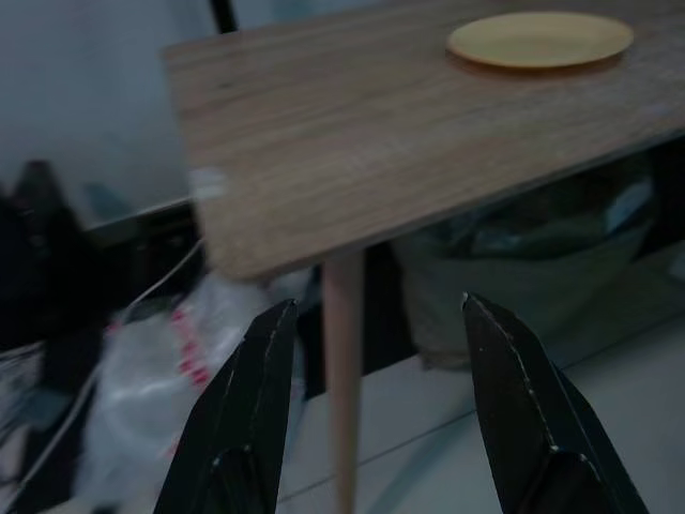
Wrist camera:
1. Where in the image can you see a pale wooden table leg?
column 345, row 365
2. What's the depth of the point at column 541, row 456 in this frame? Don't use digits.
Seven centimetres
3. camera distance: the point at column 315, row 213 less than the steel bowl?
Not in this picture
